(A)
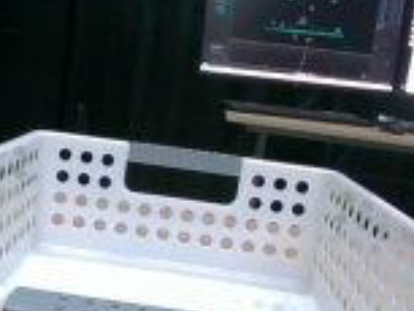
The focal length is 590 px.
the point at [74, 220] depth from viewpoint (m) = 0.41
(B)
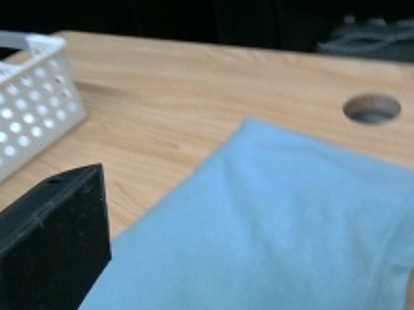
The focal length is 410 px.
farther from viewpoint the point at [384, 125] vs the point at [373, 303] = point at [384, 125]
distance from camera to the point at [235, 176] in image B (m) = 0.27
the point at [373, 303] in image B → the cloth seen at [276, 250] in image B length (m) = 0.05
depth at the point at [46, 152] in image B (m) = 0.41
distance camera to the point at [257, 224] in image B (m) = 0.23
